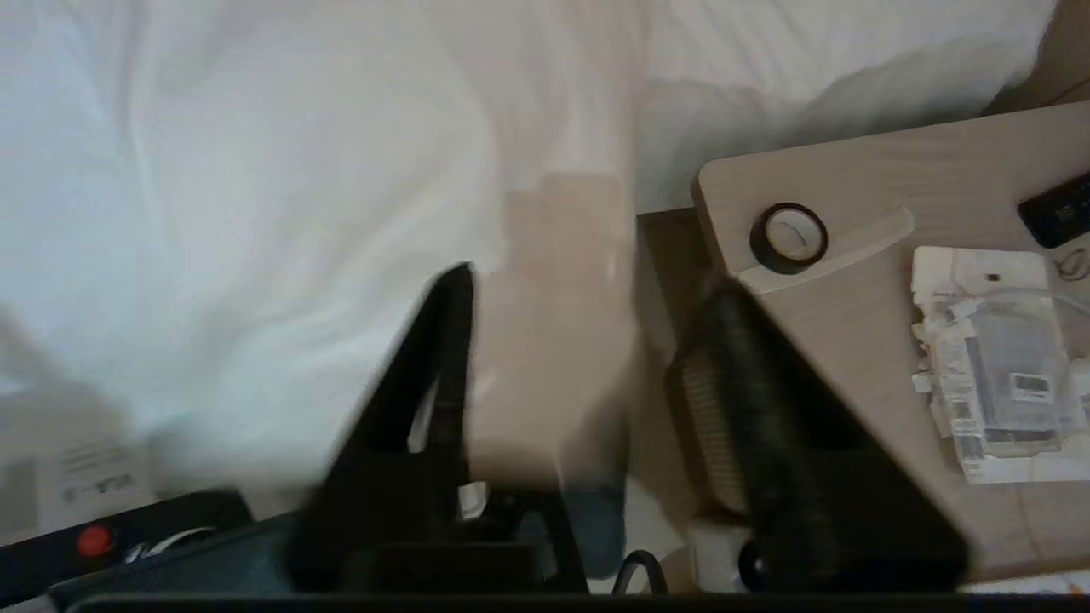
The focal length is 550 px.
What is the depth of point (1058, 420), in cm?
41.6
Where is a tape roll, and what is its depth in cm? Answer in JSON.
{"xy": [788, 235], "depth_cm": 42.9}
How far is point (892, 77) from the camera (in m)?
0.459
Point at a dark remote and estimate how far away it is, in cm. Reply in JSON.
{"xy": [1053, 214], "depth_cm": 47.1}
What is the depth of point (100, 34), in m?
0.299
